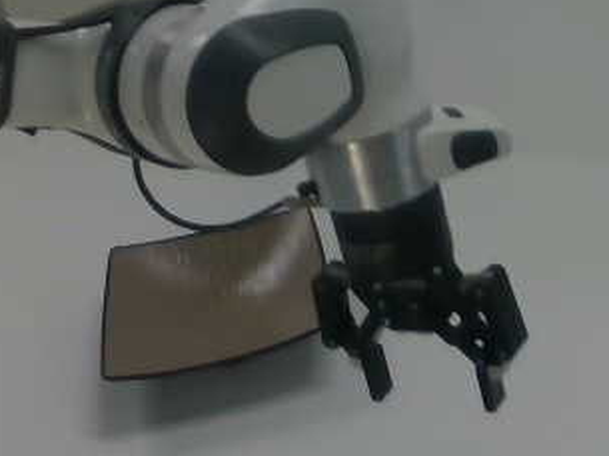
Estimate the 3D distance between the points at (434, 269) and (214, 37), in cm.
22.6
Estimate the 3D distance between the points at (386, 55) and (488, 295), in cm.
16.9
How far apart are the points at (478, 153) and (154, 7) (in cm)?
21.8
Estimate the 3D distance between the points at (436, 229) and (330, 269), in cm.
10.4
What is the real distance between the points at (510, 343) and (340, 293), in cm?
13.0
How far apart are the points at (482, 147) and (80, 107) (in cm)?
24.7
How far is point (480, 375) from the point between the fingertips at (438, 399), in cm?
5.6
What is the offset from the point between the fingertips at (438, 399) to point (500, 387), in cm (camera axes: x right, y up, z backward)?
4.2, 1.4, 3.9
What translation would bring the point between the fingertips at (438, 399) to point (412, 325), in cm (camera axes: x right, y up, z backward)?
-1.8, 5.6, 3.6
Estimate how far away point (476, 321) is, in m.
0.817
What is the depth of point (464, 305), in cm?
82.3
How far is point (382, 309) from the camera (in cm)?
81.4
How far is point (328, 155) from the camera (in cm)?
74.2
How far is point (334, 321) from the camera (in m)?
0.850
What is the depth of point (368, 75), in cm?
72.0
